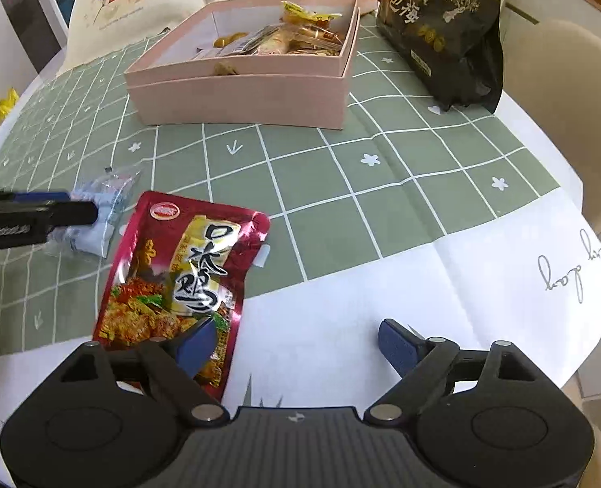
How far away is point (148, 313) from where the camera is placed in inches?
5.90

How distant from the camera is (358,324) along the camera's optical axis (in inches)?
6.21

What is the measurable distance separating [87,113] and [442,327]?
0.46m

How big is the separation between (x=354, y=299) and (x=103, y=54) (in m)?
0.66

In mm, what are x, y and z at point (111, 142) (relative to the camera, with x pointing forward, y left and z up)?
(259, 197, 107)

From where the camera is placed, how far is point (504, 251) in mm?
167

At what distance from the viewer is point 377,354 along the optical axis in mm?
148

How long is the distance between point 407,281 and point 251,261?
9.1 centimetres

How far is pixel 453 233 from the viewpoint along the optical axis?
0.18 m

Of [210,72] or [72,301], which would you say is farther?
[210,72]

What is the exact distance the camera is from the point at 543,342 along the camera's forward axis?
0.438ft

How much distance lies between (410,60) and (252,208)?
0.805ft

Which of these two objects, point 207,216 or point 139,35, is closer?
point 207,216

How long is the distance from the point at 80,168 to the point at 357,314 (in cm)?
29.8

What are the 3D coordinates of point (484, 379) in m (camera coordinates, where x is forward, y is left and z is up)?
(0.061, -0.047, -0.034)

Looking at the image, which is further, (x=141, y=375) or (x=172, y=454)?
(x=141, y=375)

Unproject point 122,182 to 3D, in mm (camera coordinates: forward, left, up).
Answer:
(224, 152, 54)

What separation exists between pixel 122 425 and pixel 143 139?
0.905 ft

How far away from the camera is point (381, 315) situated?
15.9cm

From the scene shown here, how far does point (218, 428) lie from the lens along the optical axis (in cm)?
5.0

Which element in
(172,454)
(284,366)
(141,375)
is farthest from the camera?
(284,366)

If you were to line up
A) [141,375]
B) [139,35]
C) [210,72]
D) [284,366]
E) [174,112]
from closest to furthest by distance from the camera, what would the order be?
[141,375] → [284,366] → [210,72] → [174,112] → [139,35]

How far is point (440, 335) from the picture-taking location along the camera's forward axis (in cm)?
14.9
